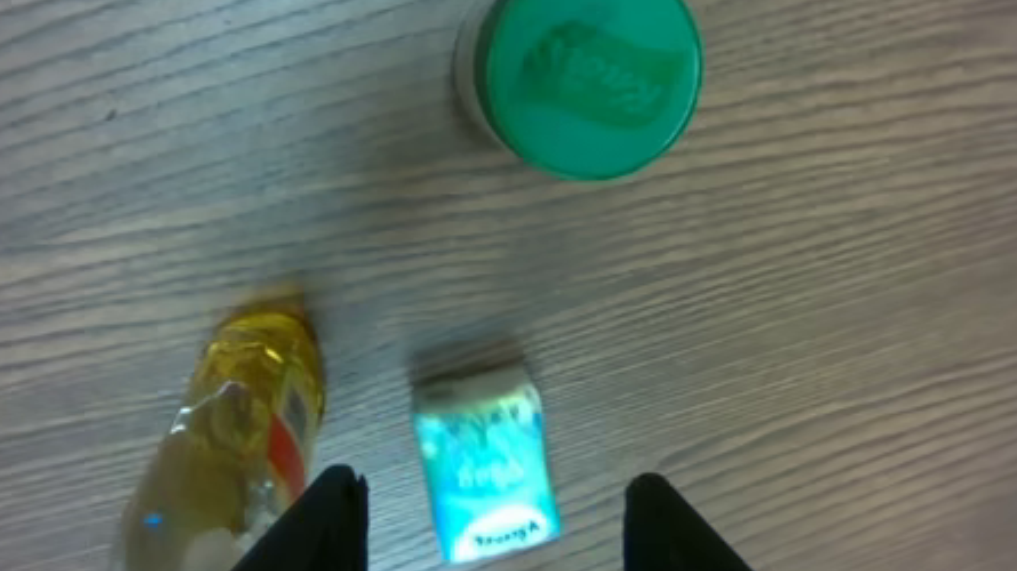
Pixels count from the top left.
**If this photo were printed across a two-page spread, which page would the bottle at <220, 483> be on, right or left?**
Left.

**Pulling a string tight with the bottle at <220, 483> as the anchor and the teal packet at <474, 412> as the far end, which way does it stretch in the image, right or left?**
Right.

